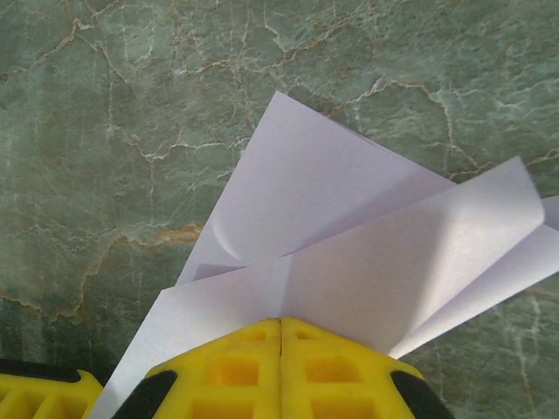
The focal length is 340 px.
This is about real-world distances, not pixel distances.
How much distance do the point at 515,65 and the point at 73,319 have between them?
0.174 meters

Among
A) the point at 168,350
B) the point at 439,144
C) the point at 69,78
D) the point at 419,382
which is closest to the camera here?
the point at 419,382

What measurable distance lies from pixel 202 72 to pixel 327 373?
0.099 m

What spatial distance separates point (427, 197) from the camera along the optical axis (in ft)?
0.266

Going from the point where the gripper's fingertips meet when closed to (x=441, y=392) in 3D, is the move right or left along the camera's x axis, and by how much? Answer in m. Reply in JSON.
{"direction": "right", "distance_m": 0.038}

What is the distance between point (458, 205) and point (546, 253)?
0.064 feet

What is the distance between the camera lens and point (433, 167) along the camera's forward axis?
0.083 meters

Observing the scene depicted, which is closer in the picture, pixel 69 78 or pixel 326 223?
pixel 326 223

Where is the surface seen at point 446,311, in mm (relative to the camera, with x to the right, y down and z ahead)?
(37, 24, 77)

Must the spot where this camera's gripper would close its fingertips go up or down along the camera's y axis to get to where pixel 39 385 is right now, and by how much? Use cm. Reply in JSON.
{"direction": "down", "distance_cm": 2.4}

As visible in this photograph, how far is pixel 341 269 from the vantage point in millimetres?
87

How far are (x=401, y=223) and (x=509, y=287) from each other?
0.086 ft

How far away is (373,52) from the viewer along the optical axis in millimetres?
90

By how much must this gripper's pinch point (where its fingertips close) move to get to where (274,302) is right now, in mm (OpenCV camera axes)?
(-3, -8, 2)

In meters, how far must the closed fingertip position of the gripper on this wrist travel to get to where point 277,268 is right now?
0.018

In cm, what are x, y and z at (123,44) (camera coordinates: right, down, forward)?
(-6.3, -6.4, 13.3)

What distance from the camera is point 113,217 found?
0.133m

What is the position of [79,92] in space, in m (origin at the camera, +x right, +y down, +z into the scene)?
(-0.087, -0.049, 0.144)

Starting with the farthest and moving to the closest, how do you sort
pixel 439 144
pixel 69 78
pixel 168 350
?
pixel 69 78 > pixel 168 350 > pixel 439 144

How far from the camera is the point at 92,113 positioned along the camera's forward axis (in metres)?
0.140

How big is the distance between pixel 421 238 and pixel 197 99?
0.084m

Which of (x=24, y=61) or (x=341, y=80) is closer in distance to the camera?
(x=341, y=80)

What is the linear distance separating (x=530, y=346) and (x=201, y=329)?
0.086 metres

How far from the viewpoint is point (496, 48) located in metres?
0.078

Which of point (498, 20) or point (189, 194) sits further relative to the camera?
point (189, 194)

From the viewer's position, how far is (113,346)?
13.1 centimetres

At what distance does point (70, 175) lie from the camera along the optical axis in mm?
145
